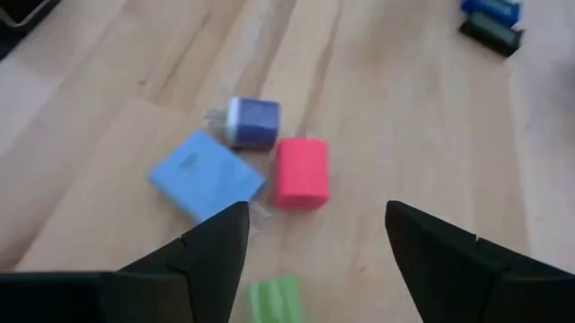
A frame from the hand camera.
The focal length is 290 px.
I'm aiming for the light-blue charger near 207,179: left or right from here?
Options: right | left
left
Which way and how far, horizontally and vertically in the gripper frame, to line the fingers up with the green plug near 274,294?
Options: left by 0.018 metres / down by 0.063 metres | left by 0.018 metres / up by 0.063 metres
left by 0.018 metres / down by 0.063 metres
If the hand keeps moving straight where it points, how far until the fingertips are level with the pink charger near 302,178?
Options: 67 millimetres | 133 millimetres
67 millimetres
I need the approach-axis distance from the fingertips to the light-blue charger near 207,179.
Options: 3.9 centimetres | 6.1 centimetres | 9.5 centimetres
6.1 centimetres
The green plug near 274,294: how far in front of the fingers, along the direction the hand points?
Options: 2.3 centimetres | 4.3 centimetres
2.3 centimetres
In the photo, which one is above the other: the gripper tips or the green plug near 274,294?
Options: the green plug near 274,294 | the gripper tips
the gripper tips
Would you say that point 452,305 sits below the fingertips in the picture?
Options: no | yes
yes
